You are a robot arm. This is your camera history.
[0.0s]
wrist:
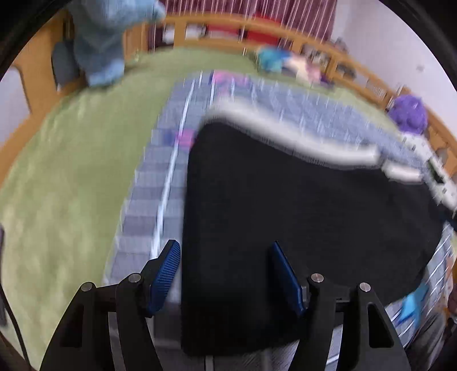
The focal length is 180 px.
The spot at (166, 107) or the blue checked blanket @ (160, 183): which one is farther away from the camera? the spot at (166, 107)
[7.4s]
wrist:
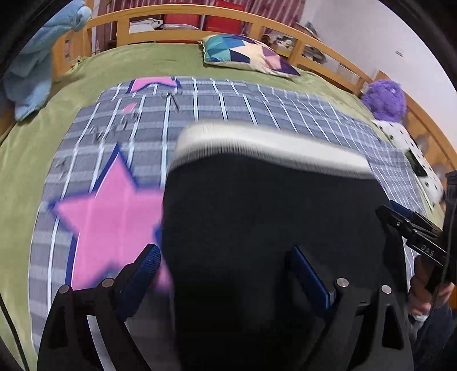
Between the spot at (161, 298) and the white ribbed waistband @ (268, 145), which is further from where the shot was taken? the white ribbed waistband @ (268, 145)
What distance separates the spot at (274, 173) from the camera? 143 millimeters
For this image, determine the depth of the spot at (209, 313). 88 millimeters
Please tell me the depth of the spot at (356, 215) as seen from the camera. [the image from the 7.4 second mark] 145 millimeters
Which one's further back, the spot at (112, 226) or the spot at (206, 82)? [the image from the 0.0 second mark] the spot at (206, 82)
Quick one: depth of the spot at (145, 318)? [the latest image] 100 millimeters
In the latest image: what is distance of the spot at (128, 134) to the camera 199 millimeters
